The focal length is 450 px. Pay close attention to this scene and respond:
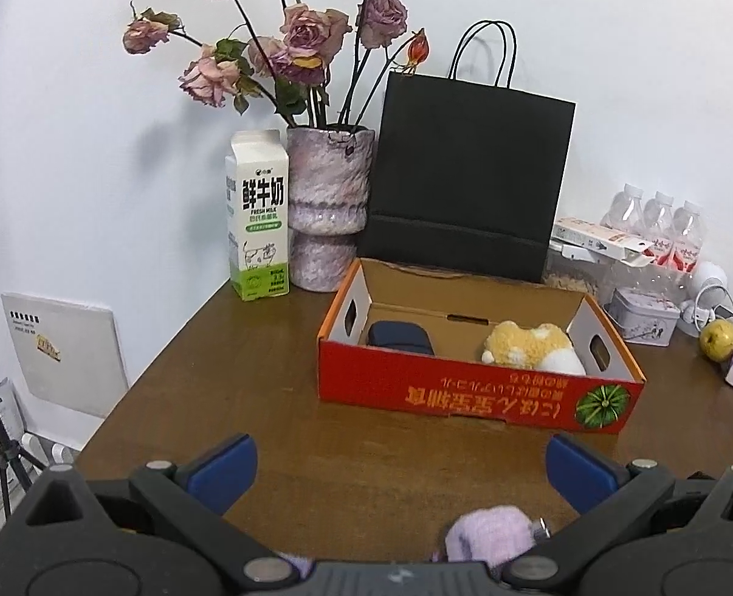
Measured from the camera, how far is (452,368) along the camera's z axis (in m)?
0.401

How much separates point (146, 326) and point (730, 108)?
1.206 m

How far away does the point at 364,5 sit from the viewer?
0.431 metres

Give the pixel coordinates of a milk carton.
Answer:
(257, 224)

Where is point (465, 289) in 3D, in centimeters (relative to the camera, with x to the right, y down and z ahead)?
(13.4, -1.2, 60.6)

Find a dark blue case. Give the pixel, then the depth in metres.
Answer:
[399,337], 0.507 metres

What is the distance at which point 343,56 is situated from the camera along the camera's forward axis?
2.063ft

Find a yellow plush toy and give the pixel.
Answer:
(529, 346)

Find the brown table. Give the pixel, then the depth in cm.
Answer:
[174, 382], 44.7 cm

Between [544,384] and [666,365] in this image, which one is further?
[666,365]

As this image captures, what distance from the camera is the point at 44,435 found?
1.112 m

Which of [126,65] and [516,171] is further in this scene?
[126,65]

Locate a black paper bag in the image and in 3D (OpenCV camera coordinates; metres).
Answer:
(471, 176), at (0.137, -0.163, 0.575)

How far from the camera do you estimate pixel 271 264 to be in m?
0.624

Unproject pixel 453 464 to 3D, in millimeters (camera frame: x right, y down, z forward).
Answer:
(74, 146, 372)

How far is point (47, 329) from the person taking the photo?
92.1 cm

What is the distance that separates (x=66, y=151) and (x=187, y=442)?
0.729 m

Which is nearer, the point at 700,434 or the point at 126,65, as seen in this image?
the point at 700,434

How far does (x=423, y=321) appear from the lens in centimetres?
61.0

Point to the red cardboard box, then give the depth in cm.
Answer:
[465, 395], 41.2 cm

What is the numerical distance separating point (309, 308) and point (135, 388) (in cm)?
26.8

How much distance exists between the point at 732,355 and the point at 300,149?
714 millimetres

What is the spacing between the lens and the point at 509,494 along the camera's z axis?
0.341 m
